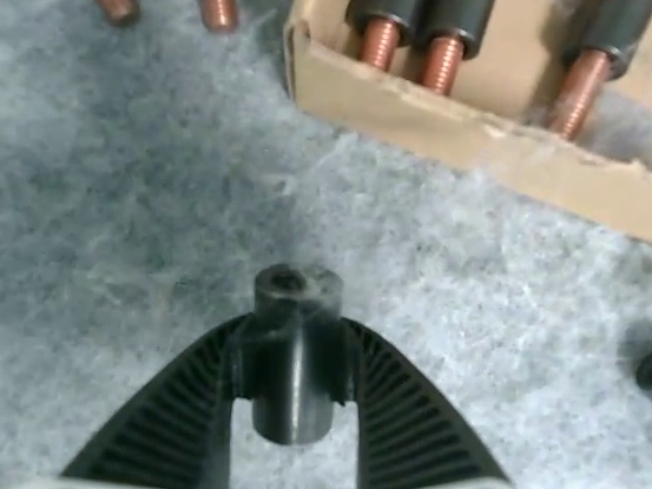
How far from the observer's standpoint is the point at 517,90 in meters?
0.16

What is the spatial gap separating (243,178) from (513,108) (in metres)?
0.08

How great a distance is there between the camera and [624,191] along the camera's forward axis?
0.399 feet

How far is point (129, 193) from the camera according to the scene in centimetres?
14.8

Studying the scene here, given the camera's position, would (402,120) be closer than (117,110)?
Yes

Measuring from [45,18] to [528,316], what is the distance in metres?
0.16

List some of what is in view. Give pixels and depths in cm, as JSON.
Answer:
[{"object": "black sleeve", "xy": [290, 302], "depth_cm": 10.5}]

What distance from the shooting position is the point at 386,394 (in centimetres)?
10.1

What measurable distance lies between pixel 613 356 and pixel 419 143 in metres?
0.08

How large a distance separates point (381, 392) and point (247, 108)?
0.09 m

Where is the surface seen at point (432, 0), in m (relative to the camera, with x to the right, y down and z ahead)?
(0.029, -0.067, 0.145)

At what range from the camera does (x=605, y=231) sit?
157mm

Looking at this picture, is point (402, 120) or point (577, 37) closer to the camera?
point (402, 120)

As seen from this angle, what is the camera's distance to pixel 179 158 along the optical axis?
0.492ft

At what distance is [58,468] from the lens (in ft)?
0.46

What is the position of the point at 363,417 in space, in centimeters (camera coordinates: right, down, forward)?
(0.7, 3.1, 9.6)

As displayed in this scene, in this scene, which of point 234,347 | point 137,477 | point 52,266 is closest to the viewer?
point 137,477

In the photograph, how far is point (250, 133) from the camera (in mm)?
152
